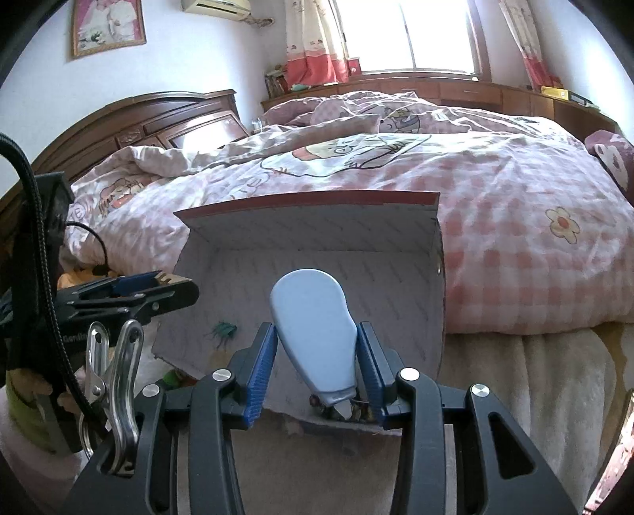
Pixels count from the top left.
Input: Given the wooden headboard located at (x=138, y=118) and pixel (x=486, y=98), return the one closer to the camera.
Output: The wooden headboard located at (x=138, y=118)
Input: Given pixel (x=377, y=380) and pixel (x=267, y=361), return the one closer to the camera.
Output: Pixel (x=377, y=380)
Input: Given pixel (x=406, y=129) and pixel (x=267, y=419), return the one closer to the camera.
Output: Pixel (x=267, y=419)
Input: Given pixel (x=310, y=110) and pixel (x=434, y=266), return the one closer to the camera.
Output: Pixel (x=434, y=266)
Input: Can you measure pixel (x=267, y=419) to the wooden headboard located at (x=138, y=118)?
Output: About 152.9 cm
